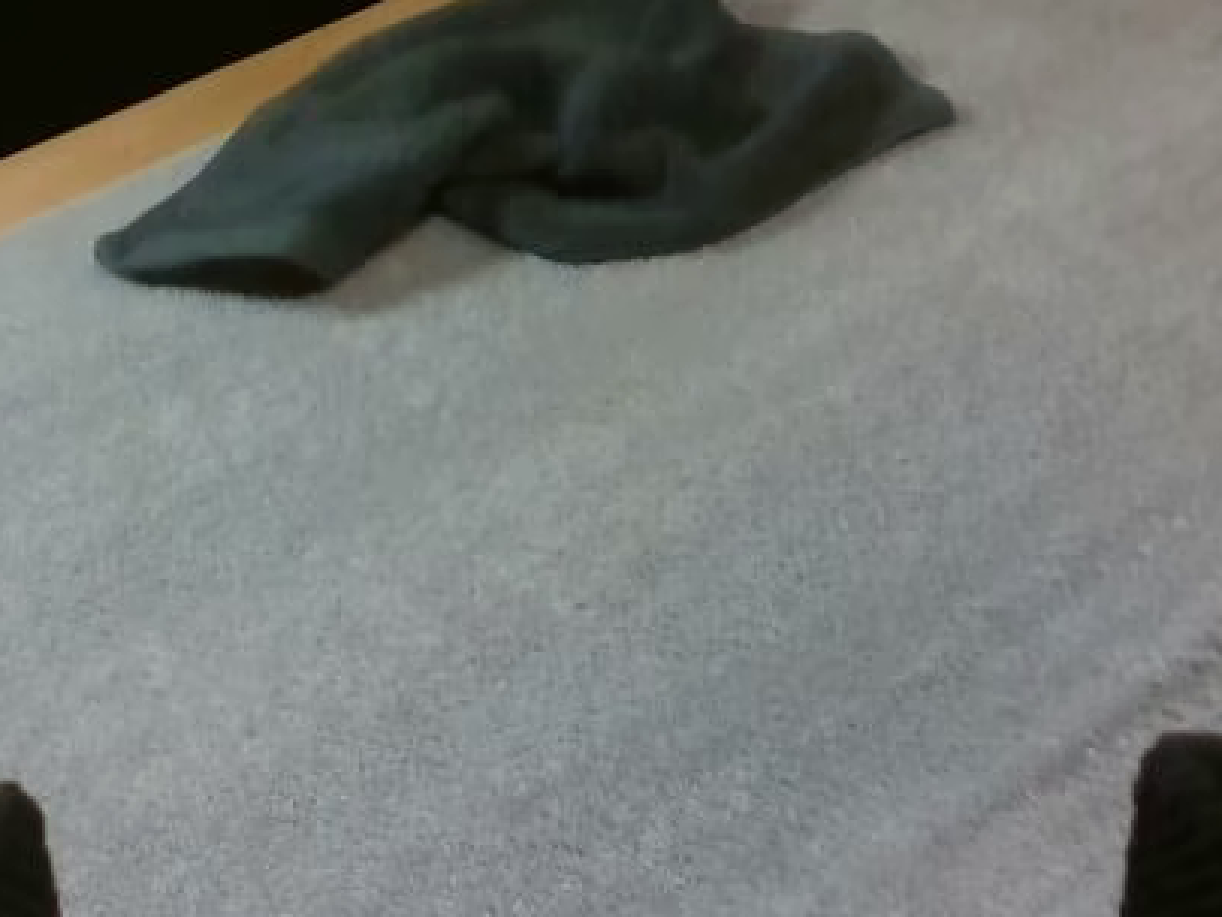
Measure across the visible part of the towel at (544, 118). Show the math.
Real span ≈ 27.0 cm
Edges: (200, 176), (897, 60)
Apparent span = √((897 − 200)² + (176 − 60)²) = 707 px
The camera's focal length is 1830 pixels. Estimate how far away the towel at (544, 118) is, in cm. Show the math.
Depth = focal length × real span ÷ apparent span = 1830 × 27.0 ÷ 707 = 69.9 cm
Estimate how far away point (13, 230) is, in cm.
70.8
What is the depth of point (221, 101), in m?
0.776
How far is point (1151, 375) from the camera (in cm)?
57.5
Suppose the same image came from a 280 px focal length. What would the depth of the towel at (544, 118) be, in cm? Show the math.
Depth = focal length × real span ÷ apparent span = 280 × 27.0 ÷ 707 = 10.7 cm
